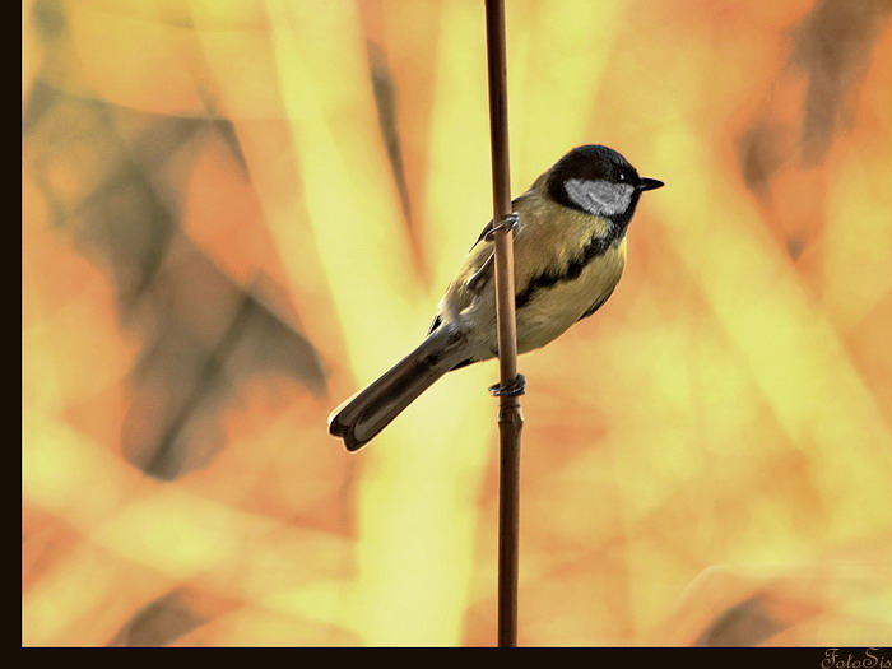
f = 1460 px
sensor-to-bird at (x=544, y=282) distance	49.0 centimeters
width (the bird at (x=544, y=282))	4.3 centimeters
